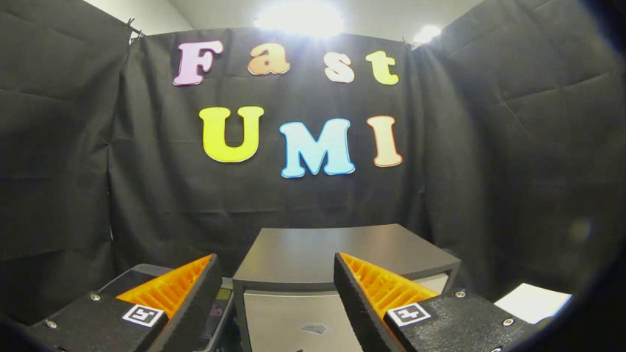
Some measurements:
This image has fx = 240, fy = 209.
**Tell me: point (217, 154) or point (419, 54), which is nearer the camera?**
point (217, 154)

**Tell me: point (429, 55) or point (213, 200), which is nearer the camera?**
point (213, 200)

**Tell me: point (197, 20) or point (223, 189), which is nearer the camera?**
point (223, 189)

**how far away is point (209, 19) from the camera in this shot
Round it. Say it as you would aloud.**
one hundred eighty-three centimetres

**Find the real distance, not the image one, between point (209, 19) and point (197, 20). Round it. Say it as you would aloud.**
fourteen centimetres

